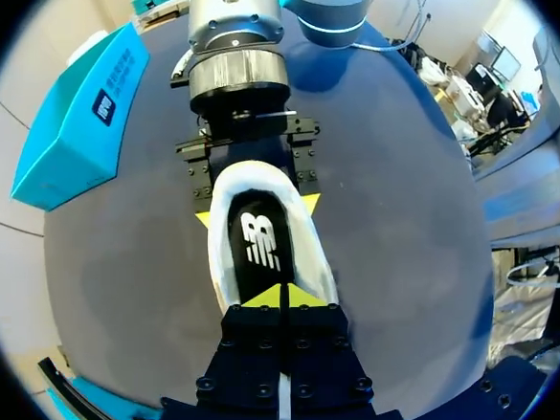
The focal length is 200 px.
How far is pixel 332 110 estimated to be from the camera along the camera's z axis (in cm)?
27.9

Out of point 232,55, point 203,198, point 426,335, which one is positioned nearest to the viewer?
point 232,55

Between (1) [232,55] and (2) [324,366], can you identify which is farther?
(1) [232,55]

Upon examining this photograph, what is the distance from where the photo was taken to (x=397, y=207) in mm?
244

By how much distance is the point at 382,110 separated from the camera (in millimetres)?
282

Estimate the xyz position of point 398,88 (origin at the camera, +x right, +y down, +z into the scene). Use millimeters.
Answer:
(235, -243, 299)

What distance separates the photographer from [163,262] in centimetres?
22.6

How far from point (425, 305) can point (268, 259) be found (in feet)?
0.78

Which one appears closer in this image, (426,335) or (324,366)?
(324,366)

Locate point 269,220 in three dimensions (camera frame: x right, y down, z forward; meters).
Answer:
(-0.010, 0.010, 0.194)

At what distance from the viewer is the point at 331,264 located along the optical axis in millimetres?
228

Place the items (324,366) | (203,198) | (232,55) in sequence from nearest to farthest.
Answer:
(324,366) < (232,55) < (203,198)

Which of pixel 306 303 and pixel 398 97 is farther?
pixel 398 97

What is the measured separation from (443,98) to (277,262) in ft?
7.62

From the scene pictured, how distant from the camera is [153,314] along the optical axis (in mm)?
208

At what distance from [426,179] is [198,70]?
0.32 metres

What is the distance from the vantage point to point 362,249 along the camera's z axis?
9.12 inches

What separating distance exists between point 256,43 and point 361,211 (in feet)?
0.72

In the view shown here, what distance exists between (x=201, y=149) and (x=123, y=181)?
0.20 meters

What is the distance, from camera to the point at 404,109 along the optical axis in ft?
0.94

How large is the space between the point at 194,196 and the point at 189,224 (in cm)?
7.6

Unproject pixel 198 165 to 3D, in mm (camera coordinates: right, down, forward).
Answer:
(-76, -42, 175)

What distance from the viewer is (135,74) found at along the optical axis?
28.5 centimetres
